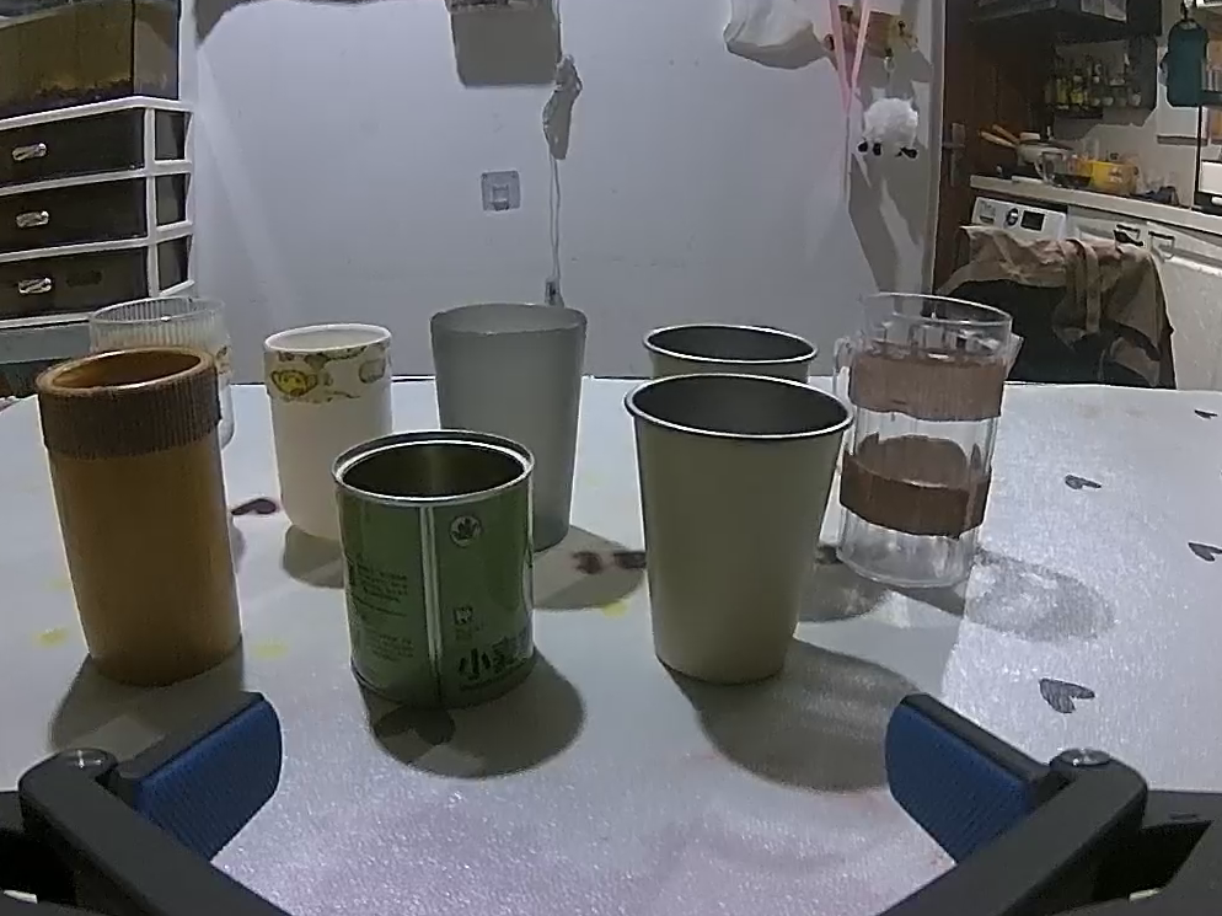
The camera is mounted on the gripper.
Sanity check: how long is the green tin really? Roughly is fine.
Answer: 109 millimetres
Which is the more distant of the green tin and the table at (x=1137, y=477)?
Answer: the table
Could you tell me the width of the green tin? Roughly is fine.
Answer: 69 millimetres
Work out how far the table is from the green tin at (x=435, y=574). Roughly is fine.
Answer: 513 millimetres
